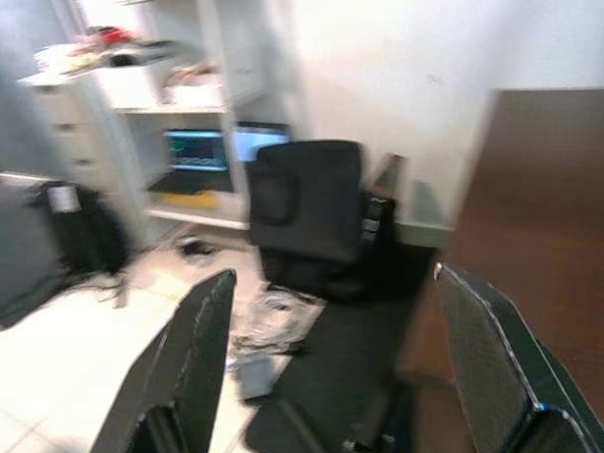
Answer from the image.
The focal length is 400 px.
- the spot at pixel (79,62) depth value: 1394 millimeters.
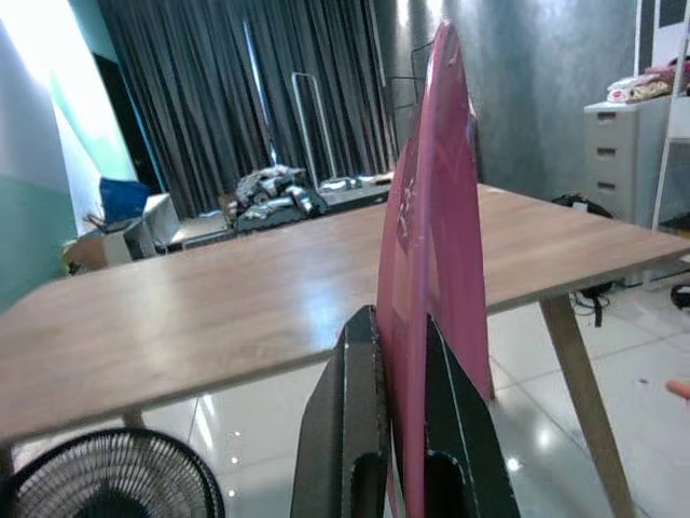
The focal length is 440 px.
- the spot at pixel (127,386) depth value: 457 millimeters.
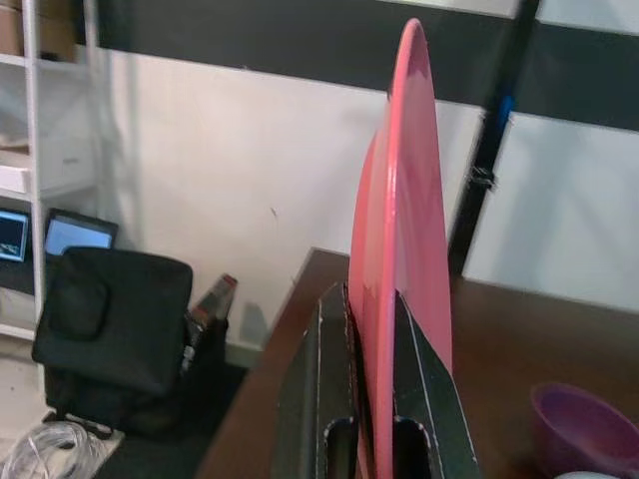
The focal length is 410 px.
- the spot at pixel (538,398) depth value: 372 millimeters.
